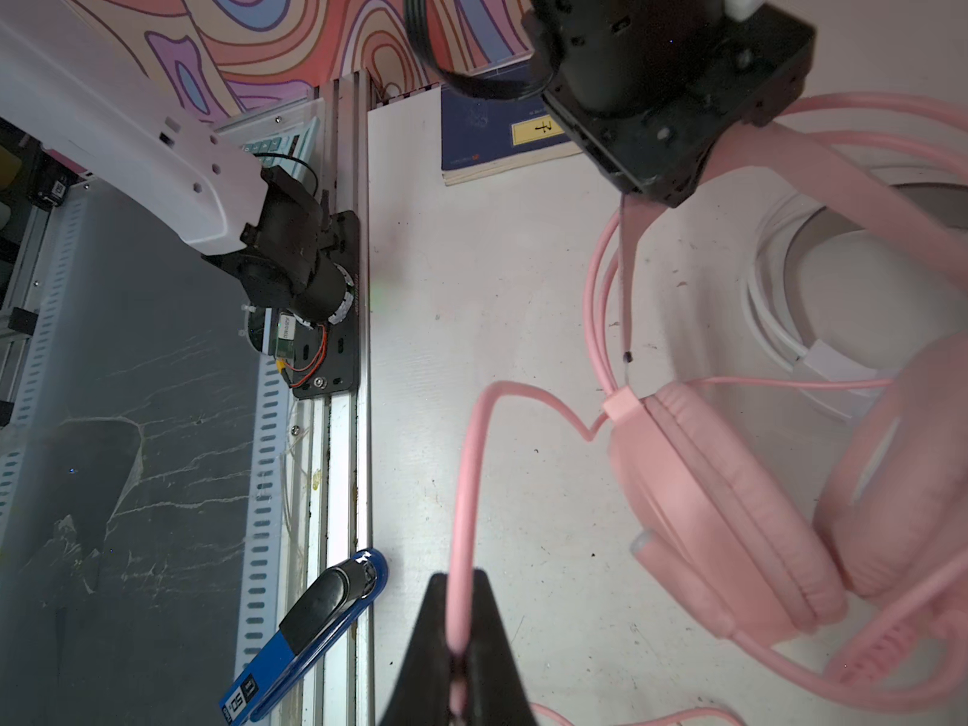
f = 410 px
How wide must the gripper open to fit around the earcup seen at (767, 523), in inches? 0.9 in
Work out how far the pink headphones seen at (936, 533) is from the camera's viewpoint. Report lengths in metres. 0.126 m
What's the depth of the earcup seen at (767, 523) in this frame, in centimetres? 14.3 cm
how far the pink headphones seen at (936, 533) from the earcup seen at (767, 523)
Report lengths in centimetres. 4.4 cm
